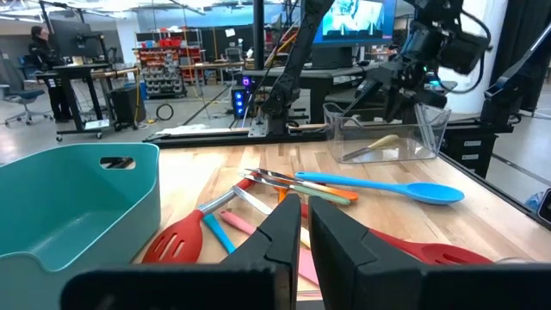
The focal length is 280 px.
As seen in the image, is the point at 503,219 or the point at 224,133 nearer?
the point at 503,219

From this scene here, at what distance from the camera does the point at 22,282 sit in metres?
0.216

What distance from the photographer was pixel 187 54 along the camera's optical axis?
471.2cm

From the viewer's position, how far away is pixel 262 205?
460mm

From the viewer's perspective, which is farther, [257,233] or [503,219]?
[503,219]

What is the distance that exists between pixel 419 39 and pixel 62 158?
673mm

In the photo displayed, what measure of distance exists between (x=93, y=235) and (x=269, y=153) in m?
0.405

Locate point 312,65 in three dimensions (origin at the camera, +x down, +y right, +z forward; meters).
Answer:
(-0.412, 0.154, 1.256)

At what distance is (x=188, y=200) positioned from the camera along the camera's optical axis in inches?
20.29

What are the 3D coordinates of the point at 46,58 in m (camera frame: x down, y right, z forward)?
(-1.257, -2.952, 3.523)

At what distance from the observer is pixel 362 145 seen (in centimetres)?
63.7

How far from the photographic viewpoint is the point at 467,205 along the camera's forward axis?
18.25 inches

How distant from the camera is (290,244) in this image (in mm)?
67

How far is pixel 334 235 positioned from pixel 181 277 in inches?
1.82

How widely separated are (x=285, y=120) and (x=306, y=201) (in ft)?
1.069

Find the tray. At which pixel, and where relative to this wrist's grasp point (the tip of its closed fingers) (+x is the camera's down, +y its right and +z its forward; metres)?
[427, 128], offset (-0.085, 0.334, 0.528)

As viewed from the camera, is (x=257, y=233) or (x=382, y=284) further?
(x=257, y=233)

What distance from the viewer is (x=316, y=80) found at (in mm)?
1119
